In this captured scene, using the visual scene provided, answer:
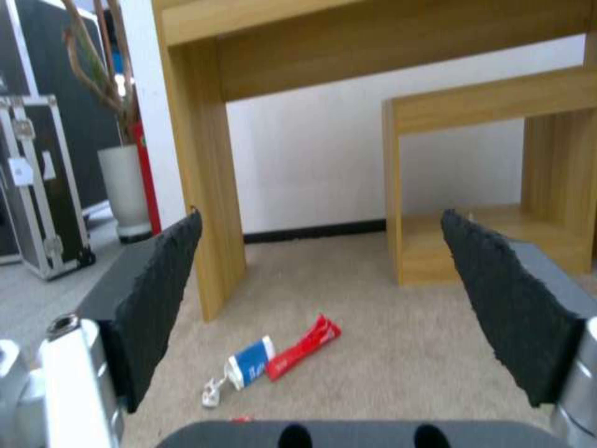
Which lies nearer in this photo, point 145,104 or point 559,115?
point 559,115

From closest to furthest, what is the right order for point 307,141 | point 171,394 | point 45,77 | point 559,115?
point 171,394 → point 559,115 → point 307,141 → point 45,77

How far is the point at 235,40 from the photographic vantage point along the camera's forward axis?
1140 millimetres

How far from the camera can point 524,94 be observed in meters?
0.84

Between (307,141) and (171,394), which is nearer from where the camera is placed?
(171,394)

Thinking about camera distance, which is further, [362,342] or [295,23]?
[295,23]

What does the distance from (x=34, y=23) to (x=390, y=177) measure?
2.47 m

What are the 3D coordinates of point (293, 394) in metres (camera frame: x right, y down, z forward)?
(-0.009, 0.297, 0.689)

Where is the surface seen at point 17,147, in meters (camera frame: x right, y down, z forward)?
(-1.337, -0.273, 1.426)

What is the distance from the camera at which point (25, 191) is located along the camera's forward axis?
1454 mm

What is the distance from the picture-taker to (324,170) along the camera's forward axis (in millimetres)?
1450

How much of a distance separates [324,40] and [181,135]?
0.58m

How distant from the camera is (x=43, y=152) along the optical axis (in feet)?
4.92

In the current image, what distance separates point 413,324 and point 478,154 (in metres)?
0.82

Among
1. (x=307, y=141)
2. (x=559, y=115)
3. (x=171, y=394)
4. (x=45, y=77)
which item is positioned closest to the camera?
(x=171, y=394)

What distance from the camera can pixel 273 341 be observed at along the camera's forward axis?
86.7cm

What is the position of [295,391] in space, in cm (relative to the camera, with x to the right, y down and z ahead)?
(-0.6, 29.5, 69.6)

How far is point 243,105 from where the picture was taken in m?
1.45

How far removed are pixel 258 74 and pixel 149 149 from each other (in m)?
0.77

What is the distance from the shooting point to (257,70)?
45.28 inches

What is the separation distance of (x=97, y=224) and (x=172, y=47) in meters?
2.23

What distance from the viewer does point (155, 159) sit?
5.162ft

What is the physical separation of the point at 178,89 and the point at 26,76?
1807 millimetres
